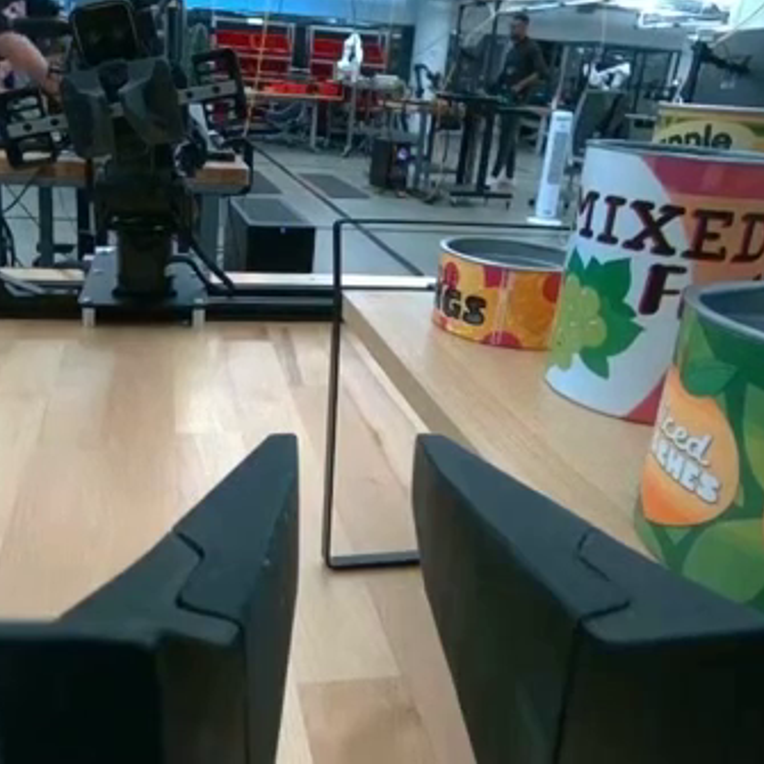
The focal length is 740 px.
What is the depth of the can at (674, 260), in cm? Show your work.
True size ≈ 8.6 cm
Endpoints: (645, 423), (695, 149)
Size in the image = √((695 - 645)² + (423 - 149)²) = 279 px
Depth = focal length · true size / size in the image = 740 · 8.6 / 279 = 22.8 cm
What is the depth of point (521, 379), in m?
0.266
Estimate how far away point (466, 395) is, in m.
0.250
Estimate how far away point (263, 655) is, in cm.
6.4
